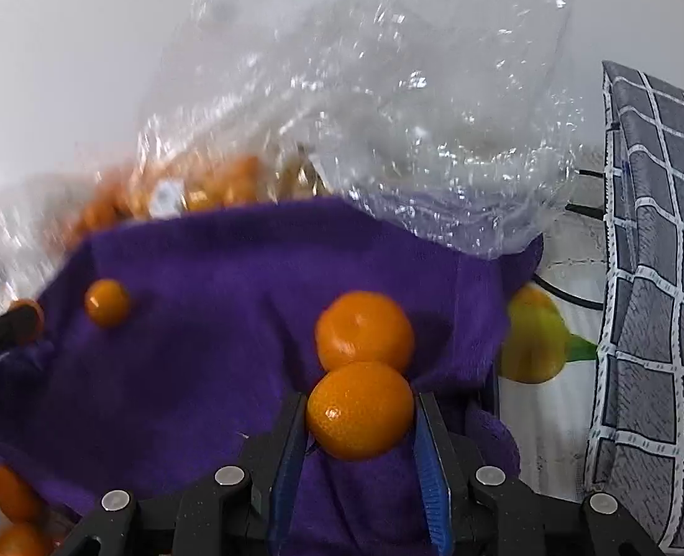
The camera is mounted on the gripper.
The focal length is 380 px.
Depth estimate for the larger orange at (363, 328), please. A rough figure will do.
15 centimetres

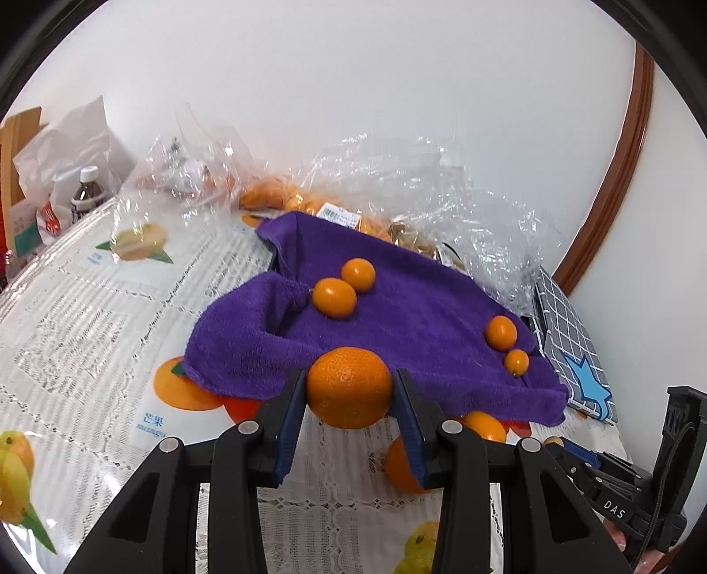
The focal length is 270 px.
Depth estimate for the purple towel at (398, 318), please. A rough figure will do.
27 centimetres

